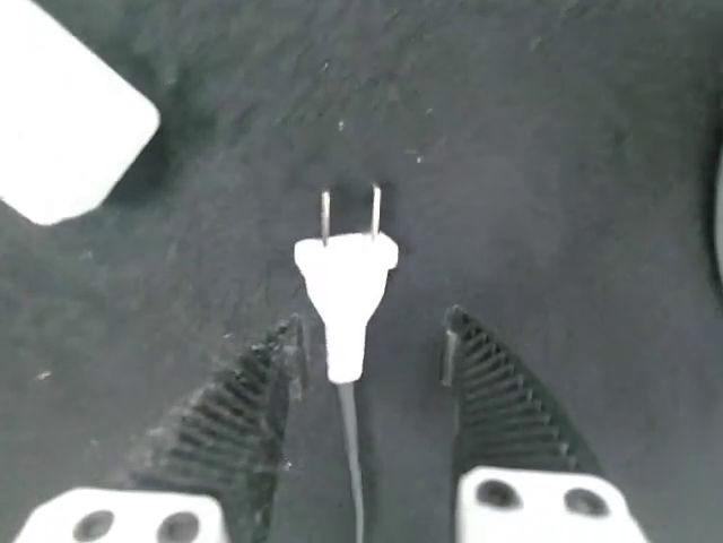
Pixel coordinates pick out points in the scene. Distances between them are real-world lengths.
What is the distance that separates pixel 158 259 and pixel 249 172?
0.102 ft

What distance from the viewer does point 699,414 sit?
0.572 feet

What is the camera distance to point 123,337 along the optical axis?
0.132m

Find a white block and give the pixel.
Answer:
[68,126]

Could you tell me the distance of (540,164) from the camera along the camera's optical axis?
0.440 feet

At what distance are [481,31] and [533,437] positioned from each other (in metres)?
0.090

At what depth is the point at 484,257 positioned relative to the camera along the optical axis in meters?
0.141

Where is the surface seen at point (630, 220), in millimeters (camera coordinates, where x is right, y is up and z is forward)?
(77, 12, 144)

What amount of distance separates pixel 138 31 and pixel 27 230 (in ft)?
0.172

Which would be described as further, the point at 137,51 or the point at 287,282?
the point at 287,282

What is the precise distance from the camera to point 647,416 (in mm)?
171

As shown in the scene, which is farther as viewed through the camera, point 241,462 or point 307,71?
point 307,71

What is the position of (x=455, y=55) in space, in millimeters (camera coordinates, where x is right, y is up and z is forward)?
(24, 49, 121)

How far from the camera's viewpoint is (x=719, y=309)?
160 mm

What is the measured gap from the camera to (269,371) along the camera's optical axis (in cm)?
10.7

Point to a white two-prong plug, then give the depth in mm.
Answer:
(345,277), 126 mm

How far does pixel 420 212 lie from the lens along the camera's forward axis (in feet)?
0.437

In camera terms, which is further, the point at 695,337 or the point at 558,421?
the point at 695,337
